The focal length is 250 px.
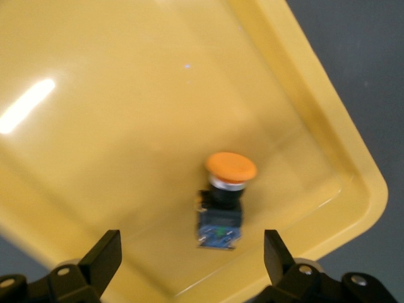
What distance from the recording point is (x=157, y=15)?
0.173 metres

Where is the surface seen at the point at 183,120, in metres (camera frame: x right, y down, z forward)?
(-0.017, -0.026, 0.201)

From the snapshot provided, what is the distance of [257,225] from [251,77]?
0.141 meters

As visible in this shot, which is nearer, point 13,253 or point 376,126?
point 376,126

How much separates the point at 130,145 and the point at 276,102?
0.127 m

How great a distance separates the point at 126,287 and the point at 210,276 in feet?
0.280

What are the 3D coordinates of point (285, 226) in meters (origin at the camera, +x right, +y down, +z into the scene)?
(0.081, 0.074, 0.242)

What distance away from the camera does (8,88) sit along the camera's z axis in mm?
185

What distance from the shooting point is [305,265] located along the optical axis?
10.5 centimetres

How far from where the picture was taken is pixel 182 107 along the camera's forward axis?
197 millimetres

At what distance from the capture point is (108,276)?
13.2 cm

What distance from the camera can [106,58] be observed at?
0.181 metres

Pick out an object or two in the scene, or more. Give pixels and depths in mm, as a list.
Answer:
- orange-capped button (223,209): 194 mm

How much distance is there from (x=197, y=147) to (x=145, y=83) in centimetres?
6.6

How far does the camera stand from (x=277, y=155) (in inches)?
8.49

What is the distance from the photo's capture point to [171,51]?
0.182m

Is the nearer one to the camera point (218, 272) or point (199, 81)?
point (199, 81)

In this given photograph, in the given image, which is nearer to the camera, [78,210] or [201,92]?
[201,92]
